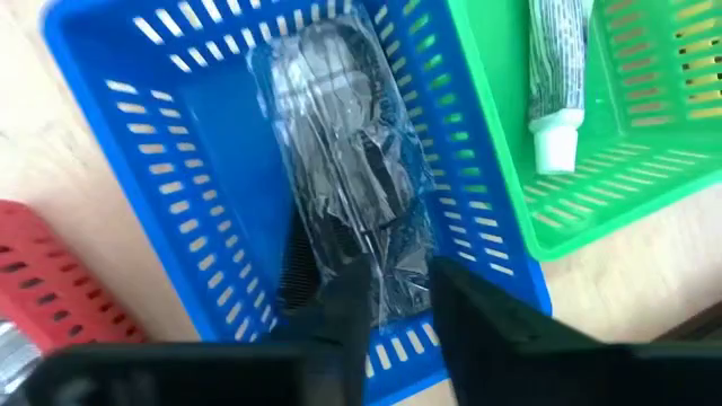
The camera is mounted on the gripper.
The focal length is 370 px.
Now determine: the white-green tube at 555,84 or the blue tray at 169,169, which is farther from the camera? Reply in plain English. Depth comparison of the white-green tube at 555,84 and the blue tray at 169,169: the farther is the white-green tube.
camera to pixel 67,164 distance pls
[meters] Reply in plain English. From the viewpoint of this photo, pixel 67,164 is 0.154 m away.
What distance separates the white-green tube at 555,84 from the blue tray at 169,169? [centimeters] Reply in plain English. The distance separating the white-green tube at 555,84 and the blue tray at 169,169 is roughly 16.3 cm.
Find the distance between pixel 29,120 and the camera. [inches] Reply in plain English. The depth of pixel 29,120 is 5.9 in.
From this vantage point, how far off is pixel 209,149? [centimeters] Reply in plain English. Pixel 209,149 appears at a camera distance of 16.0 cm.
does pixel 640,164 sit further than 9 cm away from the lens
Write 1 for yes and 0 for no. 1
